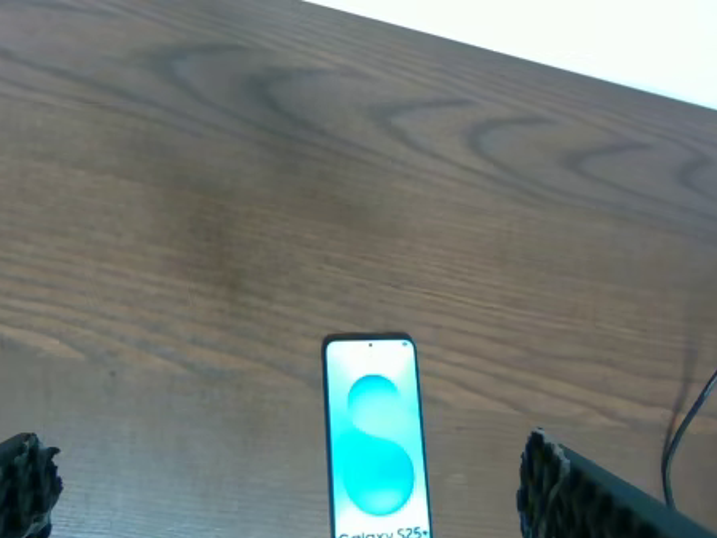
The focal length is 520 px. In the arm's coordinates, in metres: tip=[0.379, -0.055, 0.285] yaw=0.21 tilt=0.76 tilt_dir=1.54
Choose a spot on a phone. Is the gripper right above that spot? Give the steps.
Phone: at (379, 495)
Spot straight below the gripper: (199, 444)
Error right in the picture ≈ 0.133 m
Error up in the picture ≈ -0.035 m
Picture right, in the arm's axes = (cos(yaw), sin(yaw)) = (cos(0.21), sin(0.21)) = (0.978, 0.208)
Picture up, in the arm's axes = (-sin(yaw), cos(yaw)) = (-0.208, 0.978)
Move = error right × picture right + error up × picture up = 0.133 × (0.978, 0.208) + (-0.035) × (-0.208, 0.978) = (0.137, -0.007) m
New position = tip + move = (0.379, -0.055) + (0.137, -0.007) = (0.516, -0.062) m
Distance to move = √(0.137² + (-0.007)²) = 0.137 m
Lined up (within 0.02 m)? 0.137 ≥ 0.02, so no
